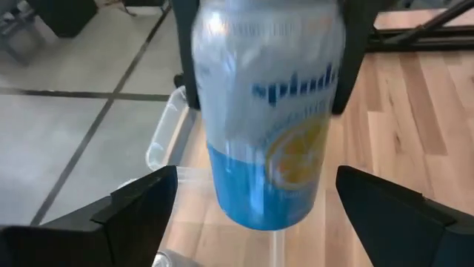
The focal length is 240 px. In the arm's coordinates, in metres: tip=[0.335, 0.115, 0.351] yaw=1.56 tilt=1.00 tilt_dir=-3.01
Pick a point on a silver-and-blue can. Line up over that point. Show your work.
Silver-and-blue can: pixel (266, 126)
Going straight down, the gripper lands at: (262, 181)
Error right in the picture ≈ 0.006 m
Error up in the picture ≈ 0.011 m
Picture right, in the arm's axes = (cos(yaw), sin(yaw)) = (cos(1.56), sin(1.56)) = (0.011, 1.000)
Picture up, in the arm's axes = (-sin(yaw), cos(yaw)) = (-1.000, 0.011)
Move = error right · picture right + error up · picture up = 0.006 · (0.011, 1.000) + 0.011 · (-1.000, 0.011) = (-0.011, 0.006) m
Target = tip + move = (0.335, 0.115) + (-0.011, 0.006) = (0.324, 0.121) m
Distance to move = √((-0.011)² + 0.006²) = 0.013 m
Lined up before moving (within 0.02 m)? 0.013 < 0.02, so yes
